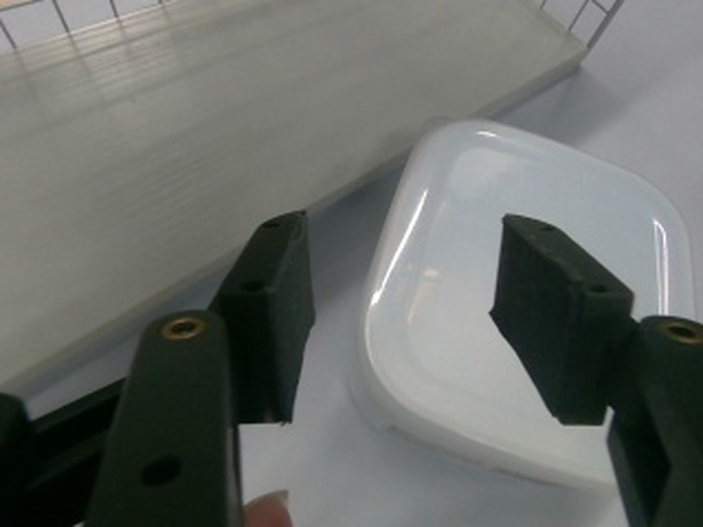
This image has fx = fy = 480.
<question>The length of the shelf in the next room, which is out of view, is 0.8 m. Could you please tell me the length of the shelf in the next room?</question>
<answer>0.8 m</answer>
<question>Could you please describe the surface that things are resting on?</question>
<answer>Things are resting on a plain, pale surface.</answer>
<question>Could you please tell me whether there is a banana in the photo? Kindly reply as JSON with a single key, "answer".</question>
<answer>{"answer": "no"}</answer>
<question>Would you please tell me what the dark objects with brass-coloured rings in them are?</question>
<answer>They are the jaws of a gripper.</answer>
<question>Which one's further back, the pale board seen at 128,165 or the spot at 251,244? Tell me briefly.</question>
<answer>It would be the pale board seen at 128,165.</answer>
